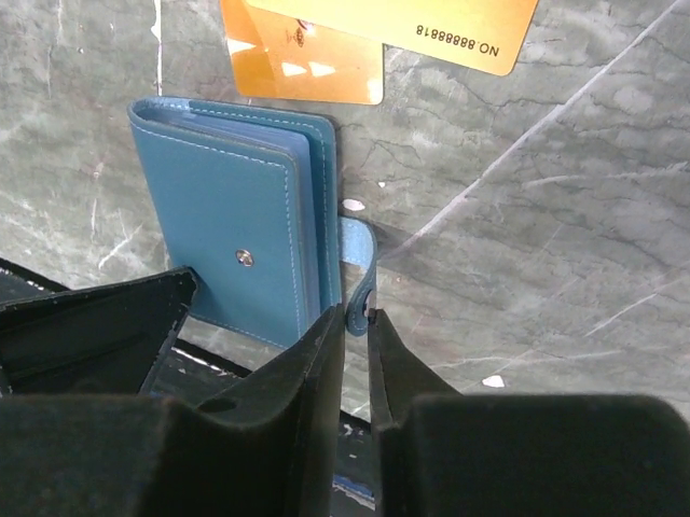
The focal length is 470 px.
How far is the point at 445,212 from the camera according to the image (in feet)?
0.559

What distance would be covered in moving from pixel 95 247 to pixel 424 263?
0.176 meters

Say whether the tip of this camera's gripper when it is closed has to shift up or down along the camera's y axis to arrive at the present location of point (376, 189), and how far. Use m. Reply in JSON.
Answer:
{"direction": "up", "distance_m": 0.044}

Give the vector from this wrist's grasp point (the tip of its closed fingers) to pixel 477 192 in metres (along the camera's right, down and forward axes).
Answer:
(0.043, -0.041, 0.012)

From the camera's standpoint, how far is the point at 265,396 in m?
0.078

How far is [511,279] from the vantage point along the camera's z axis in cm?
17.7

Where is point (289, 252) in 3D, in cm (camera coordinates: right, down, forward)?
(-2.1, -0.2, 17.8)

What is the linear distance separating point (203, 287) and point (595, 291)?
164 mm

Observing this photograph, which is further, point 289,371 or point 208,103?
point 208,103

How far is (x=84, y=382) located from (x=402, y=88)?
0.504ft

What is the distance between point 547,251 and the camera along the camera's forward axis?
0.166 meters

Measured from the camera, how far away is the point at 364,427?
270mm

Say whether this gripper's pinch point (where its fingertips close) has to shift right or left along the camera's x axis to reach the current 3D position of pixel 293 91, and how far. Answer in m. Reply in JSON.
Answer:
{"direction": "left", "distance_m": 0.020}

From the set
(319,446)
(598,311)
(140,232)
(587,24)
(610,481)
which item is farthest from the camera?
(140,232)

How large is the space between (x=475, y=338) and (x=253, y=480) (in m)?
0.164

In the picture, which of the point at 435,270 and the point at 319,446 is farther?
the point at 435,270

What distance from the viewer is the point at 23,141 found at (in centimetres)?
22.3

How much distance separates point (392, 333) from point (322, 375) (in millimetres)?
30

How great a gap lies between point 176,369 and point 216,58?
0.203 metres

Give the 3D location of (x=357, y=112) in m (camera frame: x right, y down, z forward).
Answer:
(0.004, -0.050, 0.159)

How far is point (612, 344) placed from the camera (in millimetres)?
179

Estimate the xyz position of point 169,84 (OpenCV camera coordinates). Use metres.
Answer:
(-0.065, -0.065, 0.178)

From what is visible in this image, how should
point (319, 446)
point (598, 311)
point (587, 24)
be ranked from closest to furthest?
point (319, 446)
point (587, 24)
point (598, 311)

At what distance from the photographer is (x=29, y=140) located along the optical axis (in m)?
0.221

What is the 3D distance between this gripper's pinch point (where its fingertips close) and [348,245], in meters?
0.049

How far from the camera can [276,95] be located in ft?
0.539

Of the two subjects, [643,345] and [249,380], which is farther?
[643,345]
